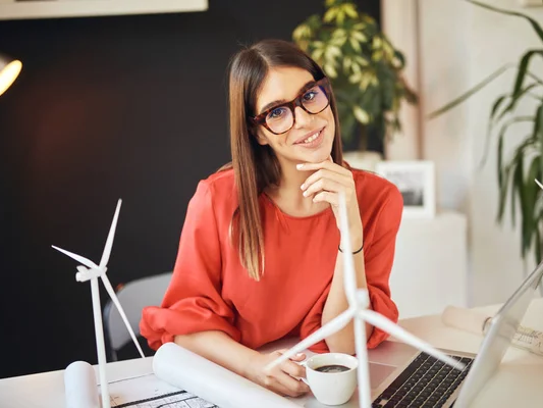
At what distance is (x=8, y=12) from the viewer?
9.15ft

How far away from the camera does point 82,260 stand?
1.07m

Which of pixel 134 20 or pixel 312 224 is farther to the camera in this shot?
pixel 134 20

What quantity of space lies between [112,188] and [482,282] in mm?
1875

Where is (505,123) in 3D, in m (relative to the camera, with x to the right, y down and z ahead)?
(1.06, -0.36, 2.97)

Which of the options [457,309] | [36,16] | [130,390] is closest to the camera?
[130,390]

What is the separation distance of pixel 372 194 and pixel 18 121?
189 centimetres

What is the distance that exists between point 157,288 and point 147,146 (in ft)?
3.81

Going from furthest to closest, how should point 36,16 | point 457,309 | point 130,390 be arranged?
point 36,16, point 457,309, point 130,390

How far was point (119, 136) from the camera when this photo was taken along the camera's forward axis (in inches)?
122

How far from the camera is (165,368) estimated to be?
1.34 m

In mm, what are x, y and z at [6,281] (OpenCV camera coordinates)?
(-1216, 353, 3038)

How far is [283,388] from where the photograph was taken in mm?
1277

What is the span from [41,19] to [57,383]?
2026mm

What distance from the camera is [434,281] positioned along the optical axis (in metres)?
3.07

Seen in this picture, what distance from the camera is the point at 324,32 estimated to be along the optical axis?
120 inches

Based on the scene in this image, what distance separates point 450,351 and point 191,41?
2.18 m

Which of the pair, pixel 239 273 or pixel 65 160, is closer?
pixel 239 273

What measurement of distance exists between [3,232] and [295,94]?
1.98 m

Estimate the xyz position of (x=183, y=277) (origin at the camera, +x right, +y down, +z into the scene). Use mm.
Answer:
(-219, 184, 1646)

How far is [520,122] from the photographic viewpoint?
10.5 feet

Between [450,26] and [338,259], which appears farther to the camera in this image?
[450,26]

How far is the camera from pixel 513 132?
319cm
